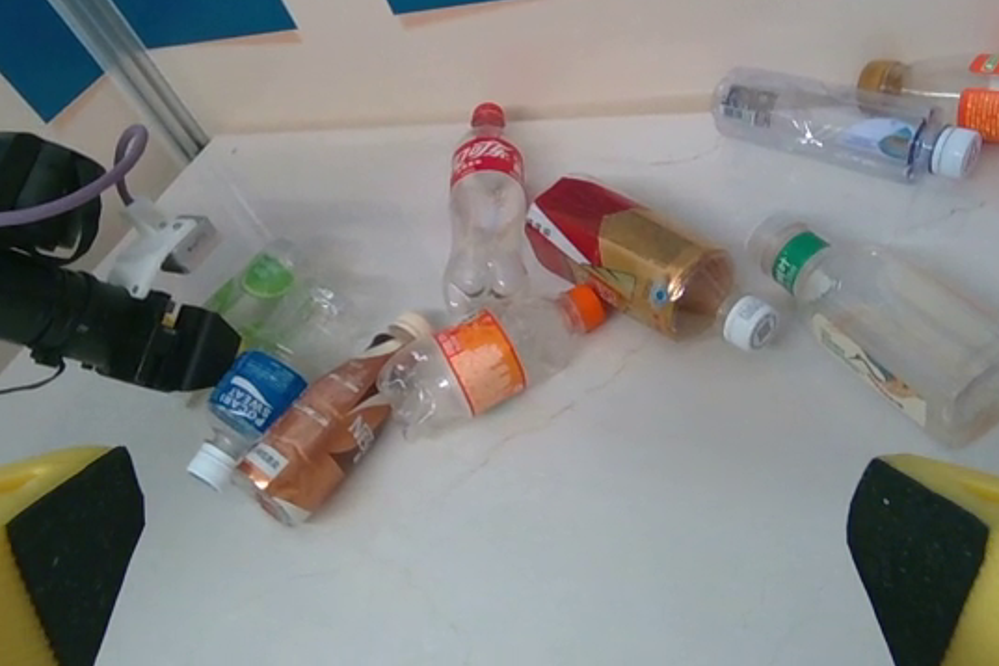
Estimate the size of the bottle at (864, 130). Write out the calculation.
Physical size: about 18.2 cm
Endpoints: (715, 93), (975, 158)
Size in the image = sqrt((975 - 715)^2 + (158 - 93)^2) = 268 px
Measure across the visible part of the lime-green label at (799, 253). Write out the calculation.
Physical size: about 3.6 cm
Endpoints: (777, 282), (814, 235)
Size in the image = sqrt((814 - 777)^2 + (282 - 235)^2) = 60 px
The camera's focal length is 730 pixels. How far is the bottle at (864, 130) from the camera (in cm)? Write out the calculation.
Distance from the camera = focal length * physical size / size in the image = 730 * 18.2 / 268 = 49.6 cm
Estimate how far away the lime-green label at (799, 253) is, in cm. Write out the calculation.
Distance from the camera = focal length * physical size / size in the image = 730 * 3.6 / 60 = 43.8 cm
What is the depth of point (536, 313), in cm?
48.9
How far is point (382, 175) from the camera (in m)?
0.738
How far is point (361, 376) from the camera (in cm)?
49.2
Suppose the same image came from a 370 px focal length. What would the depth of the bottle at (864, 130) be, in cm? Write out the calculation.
Distance from the camera = focal length * physical size / size in the image = 370 * 18.2 / 268 = 25.1 cm
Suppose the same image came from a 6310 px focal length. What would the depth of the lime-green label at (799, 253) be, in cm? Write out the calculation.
Distance from the camera = focal length * physical size / size in the image = 6310 * 3.6 / 60 = 378.6 cm
